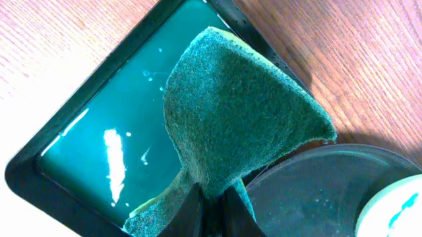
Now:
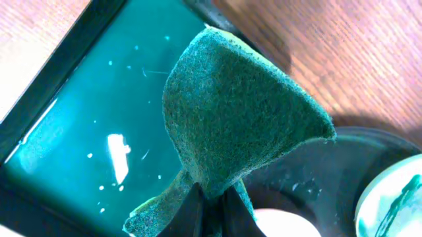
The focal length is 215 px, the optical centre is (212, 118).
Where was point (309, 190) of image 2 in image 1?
[316, 200]
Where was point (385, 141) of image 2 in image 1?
[389, 160]
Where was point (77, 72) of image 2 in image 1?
[119, 73]
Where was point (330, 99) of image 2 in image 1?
[343, 117]
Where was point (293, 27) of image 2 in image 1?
[316, 50]
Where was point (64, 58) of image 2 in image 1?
[112, 61]
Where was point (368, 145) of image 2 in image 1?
[373, 162]
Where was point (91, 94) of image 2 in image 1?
[129, 95]
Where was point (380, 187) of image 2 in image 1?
[382, 202]
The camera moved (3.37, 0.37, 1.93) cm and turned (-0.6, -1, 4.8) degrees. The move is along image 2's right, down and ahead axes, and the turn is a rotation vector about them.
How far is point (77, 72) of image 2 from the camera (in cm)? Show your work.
Match in image 1: (119, 73)
Lens distortion: small
With the camera's turn undone = (119, 73) rotated by (0.6, 1, -4.8) degrees = (120, 79)
Disparity in x = 120 - 77 = 43 px
Pixels from centre = 120 - 212 = -92 px
Depth = (focal length * move right - pixels from centre * move ahead) / disparity = (215 * 3.37 - (-92) * 1.93) / 43 = (724.55 - (-177.56)) / 43 = 902.11 / 43 = 21.0 cm
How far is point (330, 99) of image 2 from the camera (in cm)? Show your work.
Match in image 1: (343, 117)
Lens distortion: small
With the camera's turn undone = (343, 117) rotated by (0.6, 1, -4.8) degrees = (348, 103)
Disparity in x = 348 - 330 = 18 px
Pixels from centre = 348 - 212 = 136 px
Depth = (focal length * move right - pixels from centre * move ahead) / disparity = (215 * 3.37 - 136 * 1.93) / 18 = (724.55 - 262.48) / 18 = 462.07 / 18 = 25.7 cm
